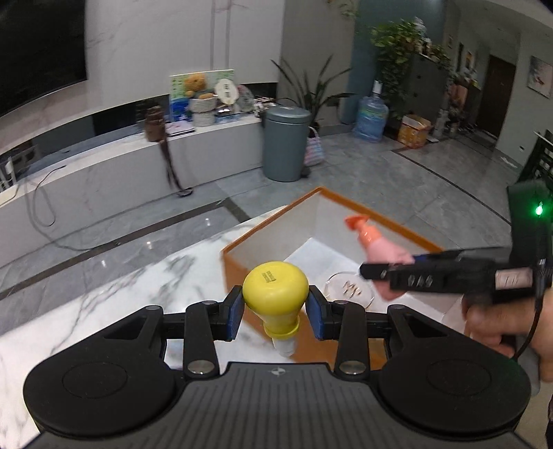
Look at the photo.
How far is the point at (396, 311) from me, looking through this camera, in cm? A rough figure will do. Maybe 9 cm.
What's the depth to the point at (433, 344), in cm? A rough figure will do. The point at (433, 344) sits about 6 cm away.
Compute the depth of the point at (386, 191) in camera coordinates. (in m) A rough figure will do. Maybe 1.48 m.
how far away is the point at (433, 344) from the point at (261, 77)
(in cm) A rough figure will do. Around 173 cm.
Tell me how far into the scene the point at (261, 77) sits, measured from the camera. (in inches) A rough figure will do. Close to 57 in.
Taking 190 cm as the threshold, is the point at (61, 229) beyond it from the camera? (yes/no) no
